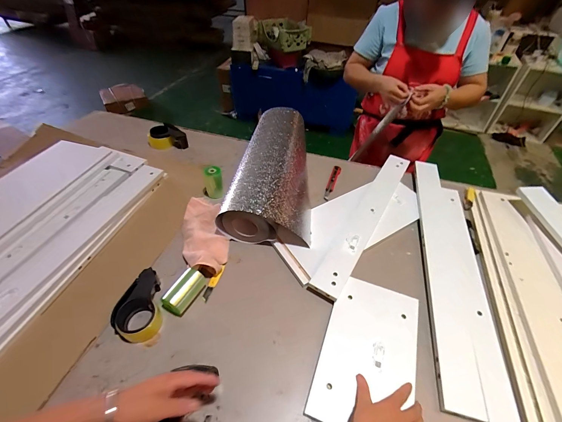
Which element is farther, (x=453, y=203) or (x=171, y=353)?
(x=453, y=203)

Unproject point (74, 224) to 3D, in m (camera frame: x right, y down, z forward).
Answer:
(-0.554, 0.036, 0.736)

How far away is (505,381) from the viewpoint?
541 millimetres

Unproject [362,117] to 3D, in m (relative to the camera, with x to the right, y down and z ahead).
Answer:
(0.339, -0.388, 1.142)

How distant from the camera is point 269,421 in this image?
0.505 m

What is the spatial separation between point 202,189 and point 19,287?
0.507 m

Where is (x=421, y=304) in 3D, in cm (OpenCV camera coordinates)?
(33.5, 22.3, 65.4)

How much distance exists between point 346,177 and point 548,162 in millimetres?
2036

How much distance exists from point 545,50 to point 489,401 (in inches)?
102.46

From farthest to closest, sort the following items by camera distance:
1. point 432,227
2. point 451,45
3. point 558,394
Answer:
1. point 451,45
2. point 432,227
3. point 558,394

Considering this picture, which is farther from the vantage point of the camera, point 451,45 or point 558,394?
point 451,45

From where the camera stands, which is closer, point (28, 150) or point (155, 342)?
point (155, 342)

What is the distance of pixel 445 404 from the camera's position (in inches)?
20.41

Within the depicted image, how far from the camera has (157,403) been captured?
1.243ft

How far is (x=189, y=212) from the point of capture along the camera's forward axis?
816mm

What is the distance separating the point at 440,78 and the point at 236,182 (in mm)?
780

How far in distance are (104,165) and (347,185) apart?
2.640 ft

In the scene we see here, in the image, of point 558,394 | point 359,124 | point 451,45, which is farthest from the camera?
point 359,124

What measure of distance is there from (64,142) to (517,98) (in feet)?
9.563

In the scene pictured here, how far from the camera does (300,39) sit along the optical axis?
6.749 feet

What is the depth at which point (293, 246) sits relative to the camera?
747mm

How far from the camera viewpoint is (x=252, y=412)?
1.688 ft

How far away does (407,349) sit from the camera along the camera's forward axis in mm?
581
